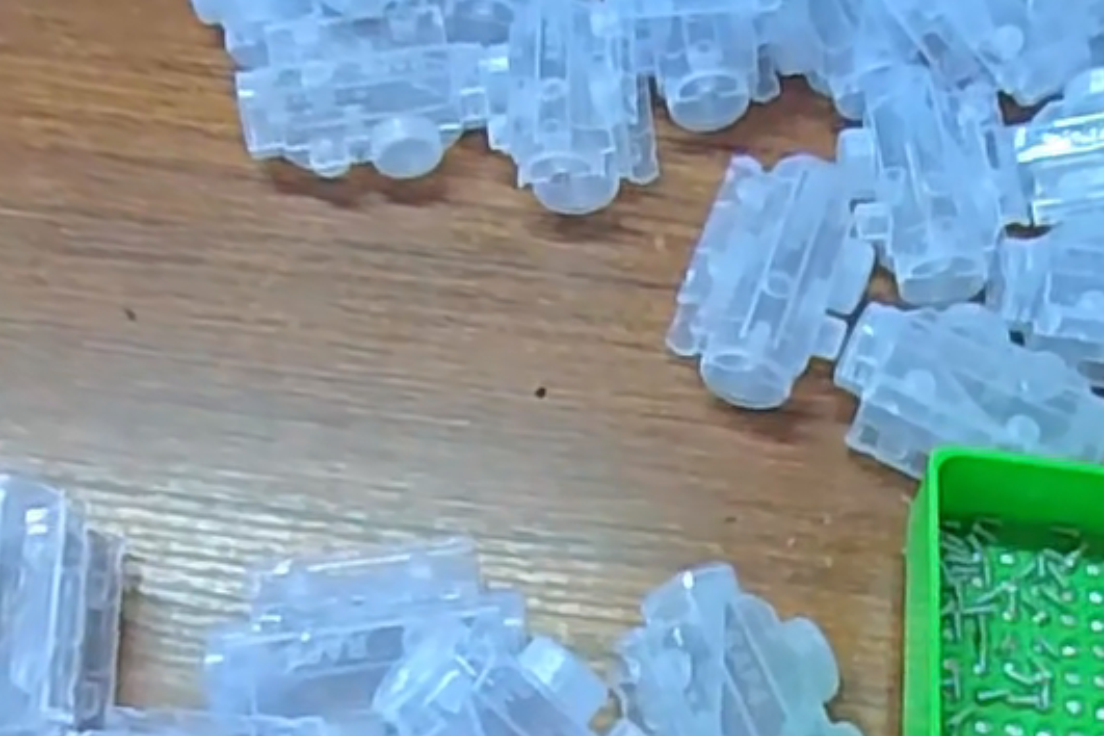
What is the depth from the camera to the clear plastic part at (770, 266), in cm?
34.8
